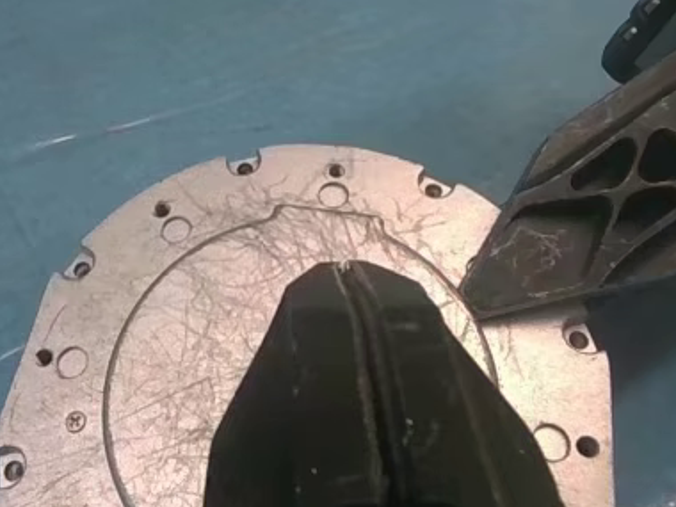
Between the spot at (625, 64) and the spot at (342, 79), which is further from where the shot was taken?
the spot at (342, 79)
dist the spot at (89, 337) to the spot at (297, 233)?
roughly 4.0 centimetres
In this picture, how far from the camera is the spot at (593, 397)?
roughly 11.1 centimetres
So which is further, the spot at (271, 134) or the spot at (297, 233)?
the spot at (271, 134)
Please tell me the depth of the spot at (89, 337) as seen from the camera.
roughly 11.3 centimetres
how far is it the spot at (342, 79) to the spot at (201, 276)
roughly 13.1 centimetres
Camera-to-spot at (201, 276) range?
roughly 11.8 centimetres
